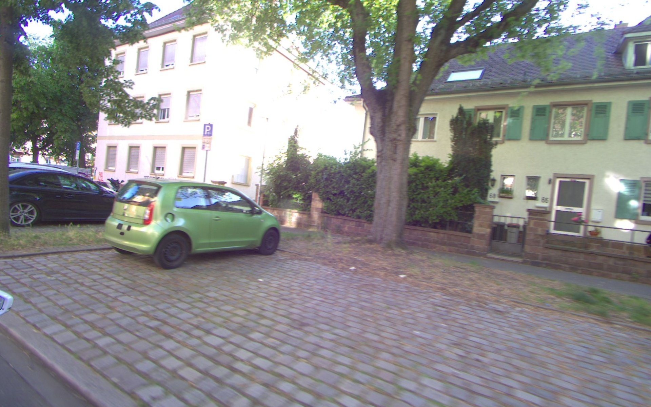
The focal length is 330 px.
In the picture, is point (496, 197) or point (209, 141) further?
point (496, 197)

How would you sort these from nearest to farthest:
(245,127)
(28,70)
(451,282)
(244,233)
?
1. (451,282)
2. (244,233)
3. (28,70)
4. (245,127)

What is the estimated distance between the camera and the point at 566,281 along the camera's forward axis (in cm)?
803

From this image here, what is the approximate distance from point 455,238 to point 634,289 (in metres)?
4.48

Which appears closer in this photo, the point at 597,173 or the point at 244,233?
the point at 244,233

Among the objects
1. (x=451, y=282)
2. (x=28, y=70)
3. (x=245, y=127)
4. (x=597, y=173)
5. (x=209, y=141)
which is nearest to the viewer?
(x=451, y=282)

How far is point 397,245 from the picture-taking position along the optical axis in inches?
328

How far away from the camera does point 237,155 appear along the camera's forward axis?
1889cm

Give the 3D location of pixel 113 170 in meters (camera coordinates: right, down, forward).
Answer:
(-14.30, -2.71, 22.37)

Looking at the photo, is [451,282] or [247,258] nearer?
[451,282]

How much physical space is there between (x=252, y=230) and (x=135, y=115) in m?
3.77

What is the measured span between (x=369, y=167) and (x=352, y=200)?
1.45 metres

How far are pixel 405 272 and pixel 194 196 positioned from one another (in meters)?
4.36

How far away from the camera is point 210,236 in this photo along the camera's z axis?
20.3 ft

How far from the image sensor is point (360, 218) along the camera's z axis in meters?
13.1

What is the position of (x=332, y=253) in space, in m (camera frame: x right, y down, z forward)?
(0.12, 0.95, 8.01)

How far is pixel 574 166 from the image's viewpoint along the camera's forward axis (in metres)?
12.8

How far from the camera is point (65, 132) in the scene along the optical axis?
74.8 ft

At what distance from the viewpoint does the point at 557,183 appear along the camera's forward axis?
13.2m

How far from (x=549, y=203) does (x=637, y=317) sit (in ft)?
29.7

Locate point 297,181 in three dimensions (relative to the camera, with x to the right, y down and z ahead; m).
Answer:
(-1.27, -1.28, 14.33)

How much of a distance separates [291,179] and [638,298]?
451 inches

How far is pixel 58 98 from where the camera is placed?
23.5 meters
